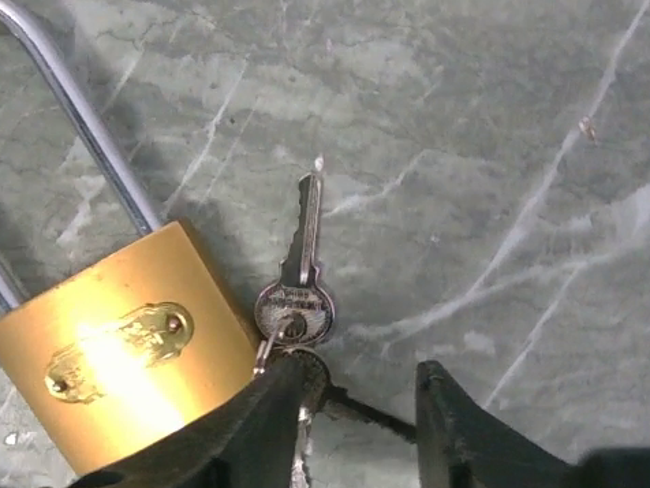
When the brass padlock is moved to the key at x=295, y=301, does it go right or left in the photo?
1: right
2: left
1: right
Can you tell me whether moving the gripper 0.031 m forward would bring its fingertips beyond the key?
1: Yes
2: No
1: Yes
